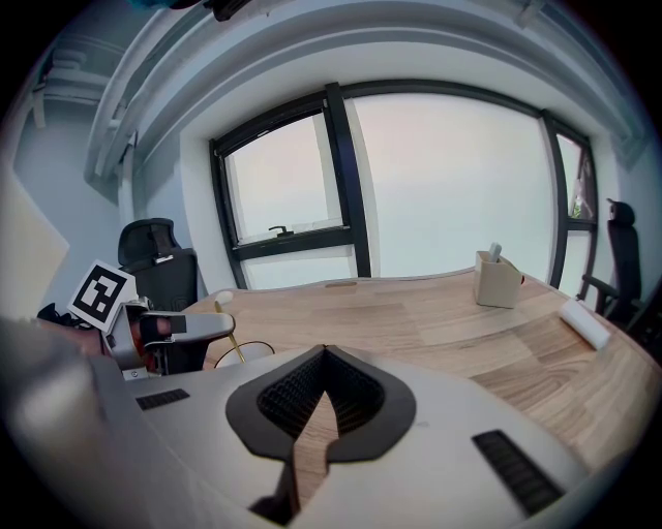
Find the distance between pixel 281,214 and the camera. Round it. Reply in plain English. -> Pixel 281,214 has a depth from the camera of 92 centimeters.
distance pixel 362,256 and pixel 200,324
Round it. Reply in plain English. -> The actual distance between pixel 362,256 and pixel 200,324 is close to 73 centimeters.
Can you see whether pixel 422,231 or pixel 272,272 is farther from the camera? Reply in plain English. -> As for pixel 422,231 and pixel 272,272, the farther away is pixel 272,272.
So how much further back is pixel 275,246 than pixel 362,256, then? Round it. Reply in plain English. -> Along the depth axis, pixel 275,246 lies beyond pixel 362,256 by 14 centimeters.
